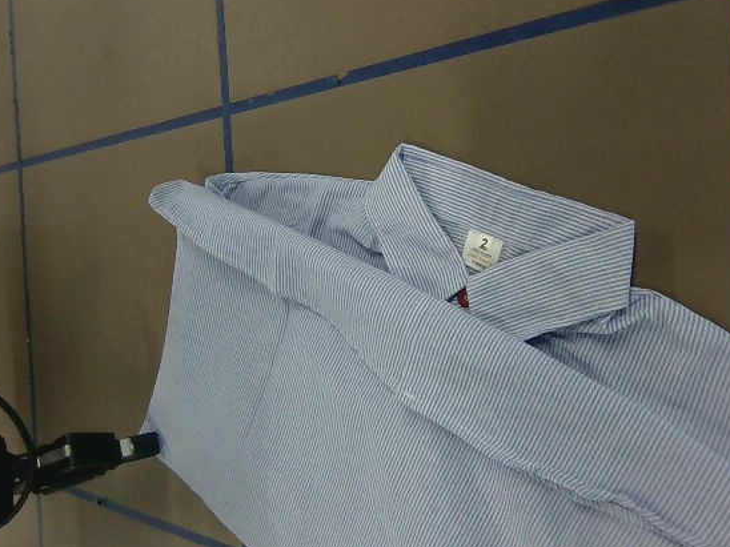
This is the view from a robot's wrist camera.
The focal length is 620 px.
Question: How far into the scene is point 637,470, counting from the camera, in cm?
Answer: Depth: 32.1 cm.

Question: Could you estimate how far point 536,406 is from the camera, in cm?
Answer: It's roughly 35.1 cm from the lens.

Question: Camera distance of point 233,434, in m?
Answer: Looks like 0.519 m.

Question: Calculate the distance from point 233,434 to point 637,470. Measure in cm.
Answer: Estimated: 32.2 cm.

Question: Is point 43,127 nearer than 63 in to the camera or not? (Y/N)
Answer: Y

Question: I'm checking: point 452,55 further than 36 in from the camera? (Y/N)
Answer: N

